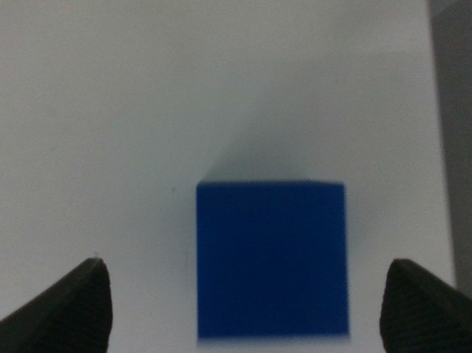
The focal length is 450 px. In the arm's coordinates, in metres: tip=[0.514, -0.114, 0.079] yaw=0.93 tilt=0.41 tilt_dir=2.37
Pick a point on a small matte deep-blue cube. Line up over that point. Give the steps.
Small matte deep-blue cube: at (272, 223)
Going straight down, the gripper lands at: (236, 284)
Error right in the image ≈ 0.011 m
Error up in the image ≈ 0.019 m
Image right, in the arm's axes = (cos(yaw), sin(yaw)) = (cos(0.93), sin(0.93)) = (0.598, 0.802)
Image up, in the arm's axes = (-sin(yaw), cos(yaw)) = (-0.802, 0.598)
Move = error right × image right + error up × image up = 0.011 × (0.598, 0.802) + 0.019 × (-0.802, 0.598) = (-0.009, 0.020) m
Goal = tip + move = (0.514, -0.114) + (-0.009, 0.020) = (0.505, -0.094) m
Distance to move = √((-0.009)² + 0.020²) = 0.022 m
Lined up to begin with (within 0.02 m)? 0.022 ≥ 0.02, so no
